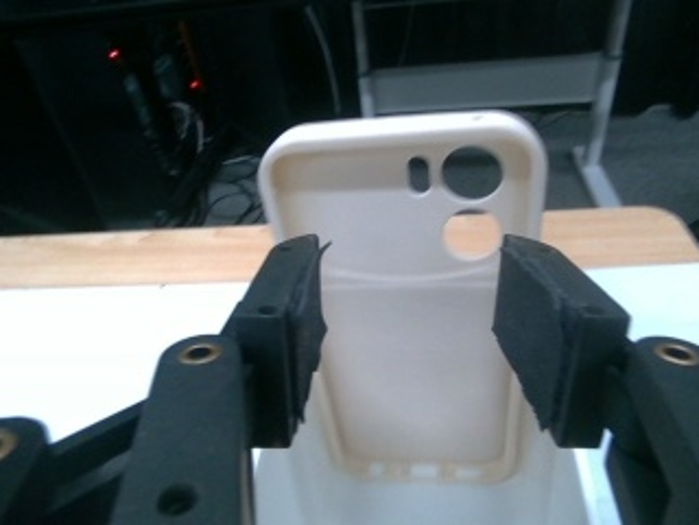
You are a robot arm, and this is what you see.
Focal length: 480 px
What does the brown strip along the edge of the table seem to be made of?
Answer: Wood, or a wood-look material
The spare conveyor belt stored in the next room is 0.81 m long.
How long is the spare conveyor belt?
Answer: 0.81 m
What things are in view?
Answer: Phone case, gripper fingers, table, cables, red lights, metal frame
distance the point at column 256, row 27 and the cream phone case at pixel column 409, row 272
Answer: 1573 millimeters
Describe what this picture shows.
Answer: A cream phone case stands upright between two black gripper fingers at a white table with a wood-colored edge, with cables, small red lights and a grey metal frame in the dark background.
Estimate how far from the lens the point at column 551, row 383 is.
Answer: 78 millimeters
